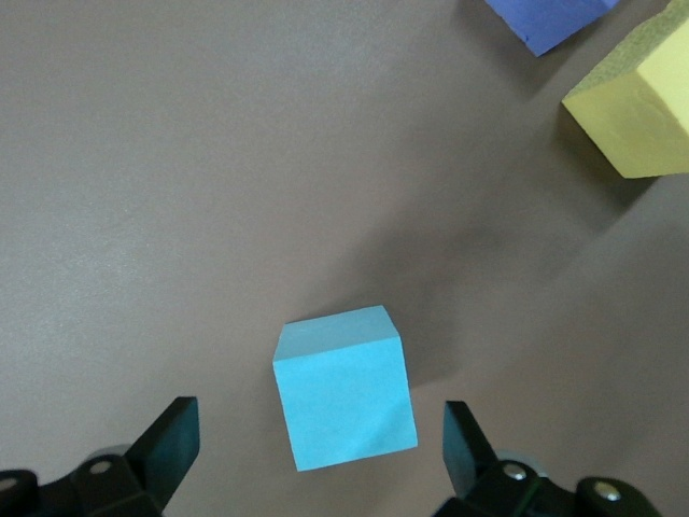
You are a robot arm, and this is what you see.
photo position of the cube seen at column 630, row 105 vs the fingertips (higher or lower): higher
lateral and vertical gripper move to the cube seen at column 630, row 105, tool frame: 15cm to the right, 14cm up
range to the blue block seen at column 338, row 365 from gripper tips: 3cm
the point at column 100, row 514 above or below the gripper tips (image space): below
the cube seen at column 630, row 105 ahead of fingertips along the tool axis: 5cm
